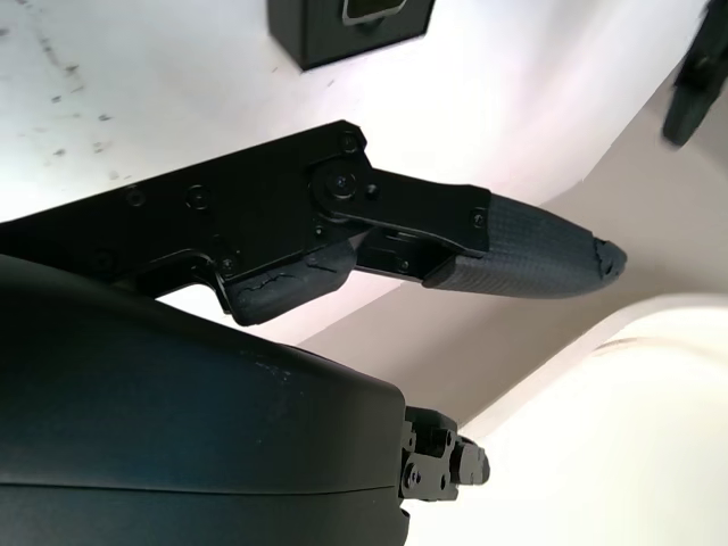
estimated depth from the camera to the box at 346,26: 22.8 cm
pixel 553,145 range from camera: 64.9 cm
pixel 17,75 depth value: 19.6 cm
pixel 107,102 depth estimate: 22.8 cm
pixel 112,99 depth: 22.9 cm
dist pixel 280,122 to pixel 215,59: 7.0 cm
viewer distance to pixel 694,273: 107.4 cm
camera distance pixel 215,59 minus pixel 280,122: -6.5 cm
